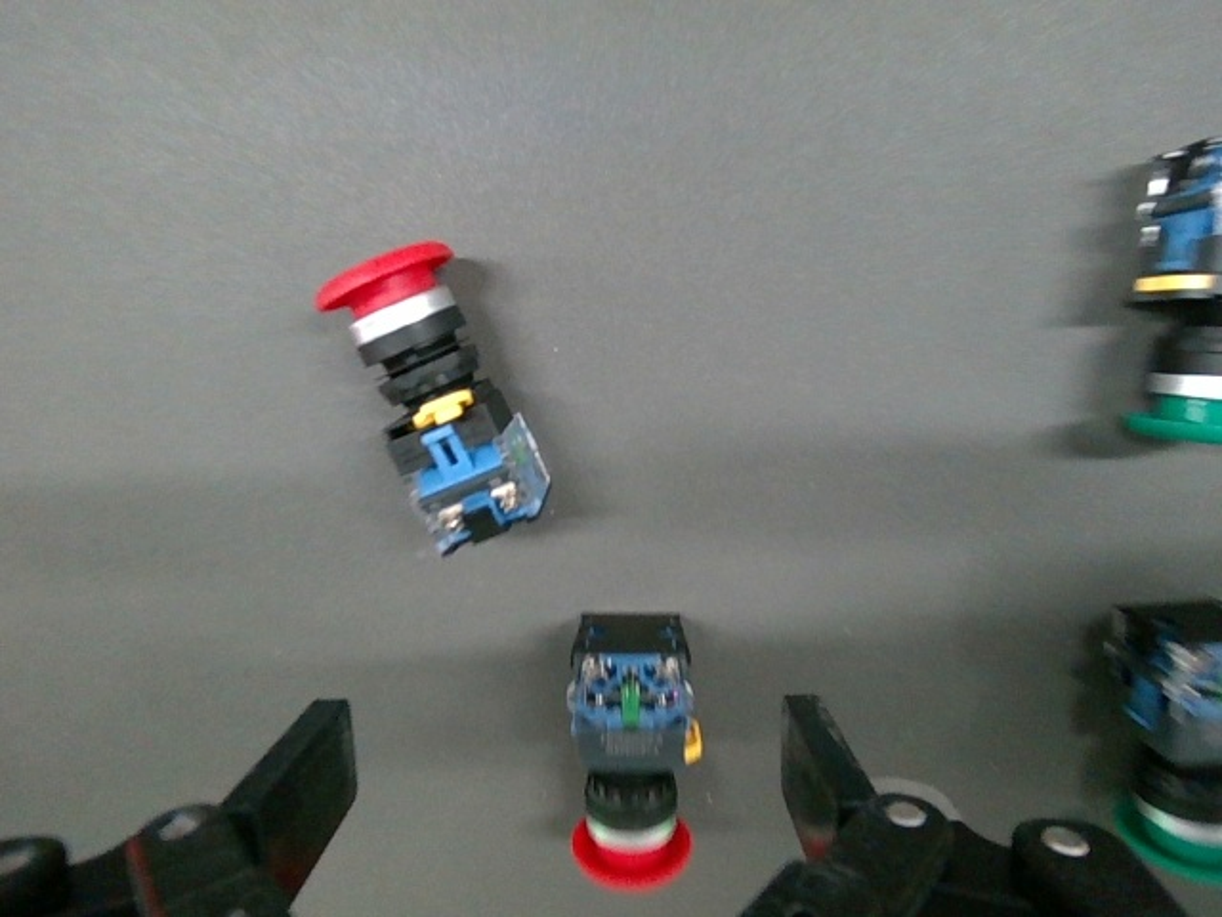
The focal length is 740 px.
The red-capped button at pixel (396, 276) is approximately 1 centimeter in width.
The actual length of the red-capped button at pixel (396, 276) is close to 4 centimeters.
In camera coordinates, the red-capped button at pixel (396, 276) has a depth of 18 centimeters.
